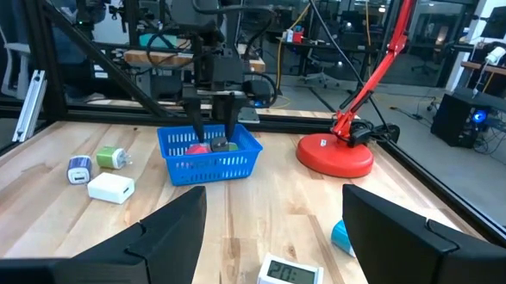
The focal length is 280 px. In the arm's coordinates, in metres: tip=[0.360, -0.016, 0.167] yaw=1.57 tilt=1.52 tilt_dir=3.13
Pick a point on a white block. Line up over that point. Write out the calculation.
White block: at (110, 188)
Going straight down, the gripper lands: below the picture
Gap right in the picture ≈ -0.193 m
Gap up in the picture ≈ 0.231 m
Picture right, in the arm's axes = (cos(yaw), sin(yaw)) = (cos(1.57), sin(1.57)) = (0.001, 1.000)
Picture up, in the arm's axes = (-sin(yaw), cos(yaw)) = (-1.000, 0.001)
Move = gap right × picture right + gap up × picture up = -0.193 × (0.001, 1.000) + 0.231 × (-1.000, 0.001) = (-0.231, -0.193) m
New position = tip + move = (0.360, -0.016) + (-0.231, -0.193) = (0.129, -0.209) m
Distance to move = √((-0.231)² + (-0.193)²) = 0.301 m
Lined up before the move (within 0.02 m)? 0.301 ≥ 0.02, so no
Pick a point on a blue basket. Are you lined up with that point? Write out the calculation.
Blue basket: at (200, 168)
Going straight down, the gripper lands: below the picture
Gap right in the picture ≈ -0.081 m
Gap up in the picture ≈ 0.280 m
Picture right, in the arm's axes = (cos(yaw), sin(yaw)) = (cos(1.57), sin(1.57)) = (0.001, 1.000)
Picture up, in the arm's axes = (-sin(yaw), cos(yaw)) = (-1.000, 0.001)
Move = gap right × picture right + gap up × picture up = -0.081 × (0.001, 1.000) + 0.280 × (-1.000, 0.001) = (-0.280, -0.081) m
New position = tip + move = (0.360, -0.016) + (-0.280, -0.081) = (0.080, -0.097) m
Distance to move = √((-0.280)² + (-0.081)²) = 0.291 m
Lined up (within 0.02 m)? 0.291 ≥ 0.02, so no
